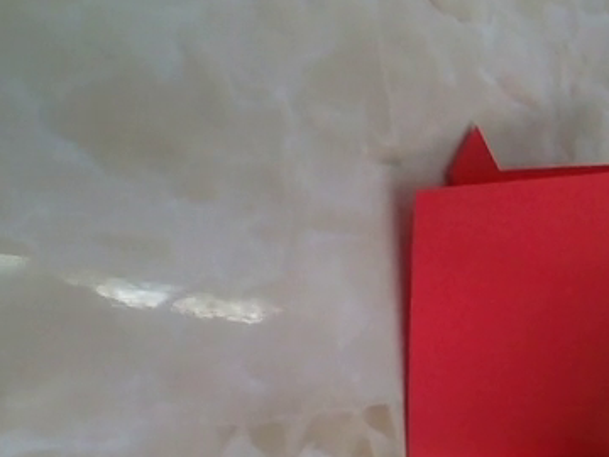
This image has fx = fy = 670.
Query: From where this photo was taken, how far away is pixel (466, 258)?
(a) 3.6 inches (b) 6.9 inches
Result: (b) 6.9 inches
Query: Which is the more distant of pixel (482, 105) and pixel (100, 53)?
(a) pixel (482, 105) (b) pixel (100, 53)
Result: (a) pixel (482, 105)
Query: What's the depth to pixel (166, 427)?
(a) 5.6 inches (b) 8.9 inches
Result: (a) 5.6 inches
